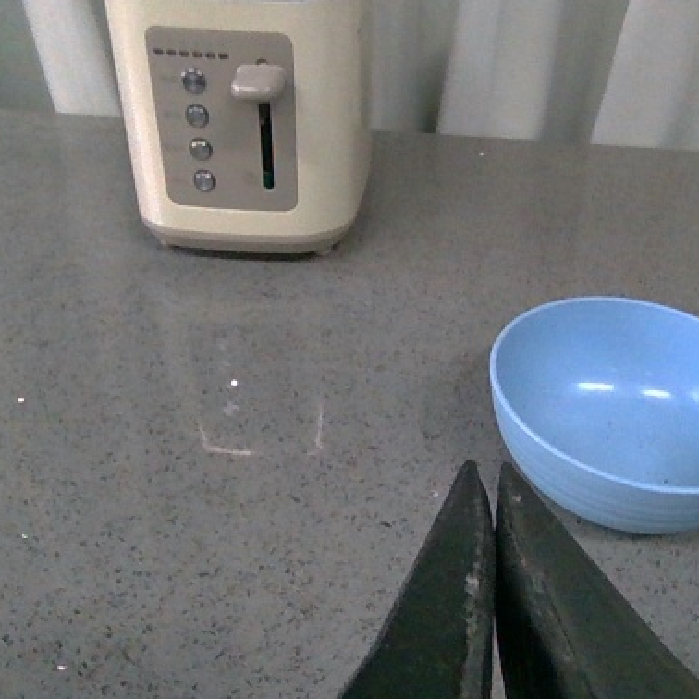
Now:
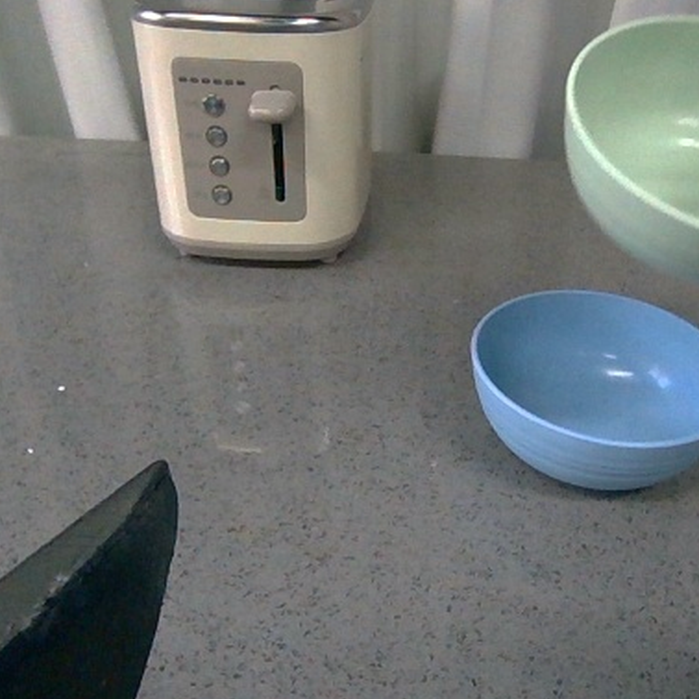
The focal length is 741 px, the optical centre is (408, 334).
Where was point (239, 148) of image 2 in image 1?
[222, 129]
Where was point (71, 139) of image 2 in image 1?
[49, 114]
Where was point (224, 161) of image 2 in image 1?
[206, 144]
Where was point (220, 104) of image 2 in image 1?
[201, 80]
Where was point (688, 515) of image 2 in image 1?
out of view
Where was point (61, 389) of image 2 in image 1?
[21, 400]
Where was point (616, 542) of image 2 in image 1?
[644, 593]
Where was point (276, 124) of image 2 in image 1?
[263, 103]
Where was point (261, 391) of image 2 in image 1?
[244, 404]
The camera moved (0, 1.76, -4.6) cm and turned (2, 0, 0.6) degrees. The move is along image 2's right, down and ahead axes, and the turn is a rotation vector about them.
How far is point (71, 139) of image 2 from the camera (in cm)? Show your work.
In image 1: (49, 114)
Lens distortion: small
With the camera's turn undone = (49, 114) rotated by (-2, 0, -0.6) degrees = (50, 146)
Shift in x = 50 - 71 = -21 px
Pixels from centre = 50 - 408 = -358 px
Depth = (focal length × move right - pixels from centre × move ahead) / shift = (741 × 0 - (-358) × (-4.6)) / (-21) = (0 - 1646.8) / (-21) = -1646.8 / (-21) = 78.4 cm
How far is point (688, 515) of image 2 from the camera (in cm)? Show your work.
In image 1: out of view, so can't triangulate
Depth ≈ 35.4 cm
